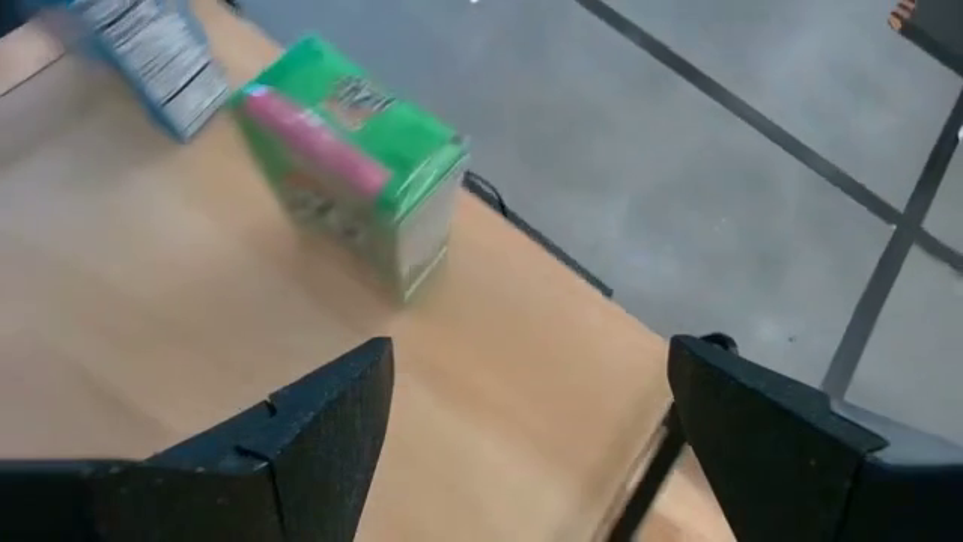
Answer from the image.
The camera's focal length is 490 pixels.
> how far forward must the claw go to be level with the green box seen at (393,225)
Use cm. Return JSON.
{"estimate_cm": 6.1}
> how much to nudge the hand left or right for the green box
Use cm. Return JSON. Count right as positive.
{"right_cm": -4.3}
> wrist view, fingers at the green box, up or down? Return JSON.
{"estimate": "up"}
